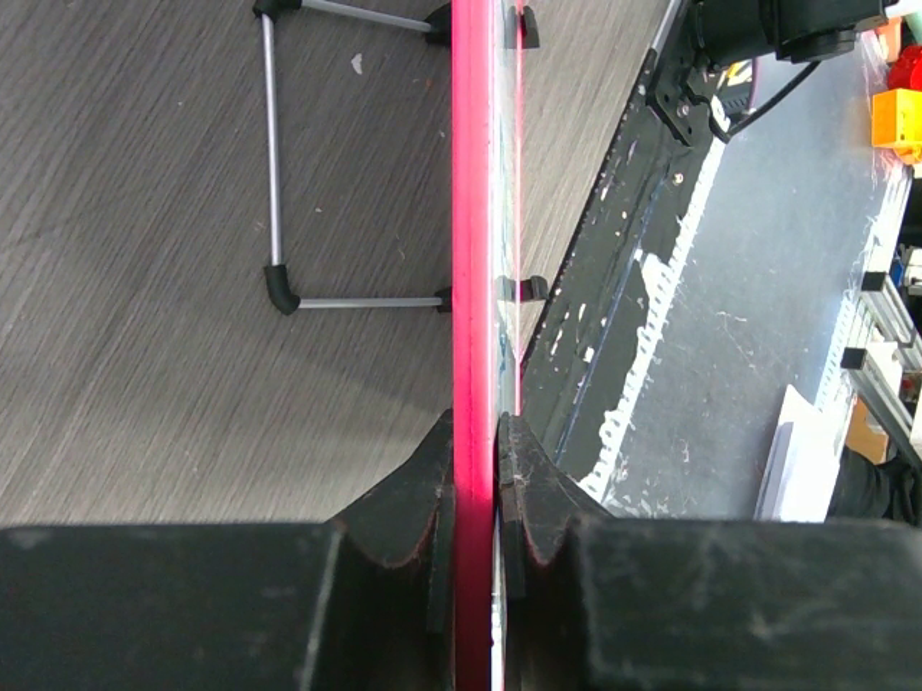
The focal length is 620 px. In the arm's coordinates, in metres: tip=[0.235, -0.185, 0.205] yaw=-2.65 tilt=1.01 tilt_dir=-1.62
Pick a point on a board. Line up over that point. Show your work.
Board: at (486, 28)
Going straight down, the gripper lands at: (227, 368)
Gap right in the picture ≈ -0.034 m (measured parallel to the ground, though from here the point appears right of the landing spot)
Gap up in the picture ≈ 0.067 m
Picture right, in the arm's axes = (cos(yaw), sin(yaw)) = (cos(-2.65), sin(-2.65)) = (-0.882, -0.472)
Picture up, in the arm's axes = (-sin(yaw), cos(yaw)) = (0.472, -0.882)
Move = gap right × picture right + gap up × picture up = -0.034 × (-0.882, -0.472) + 0.067 × (0.472, -0.882) = (0.062, -0.043) m
Target = tip + move = (0.235, -0.185) + (0.062, -0.043) = (0.297, -0.228) m
Distance to move = √(0.062² + (-0.043)²) = 0.075 m
Lined up already (within 0.02 m)? 0.075 ≥ 0.02, so no
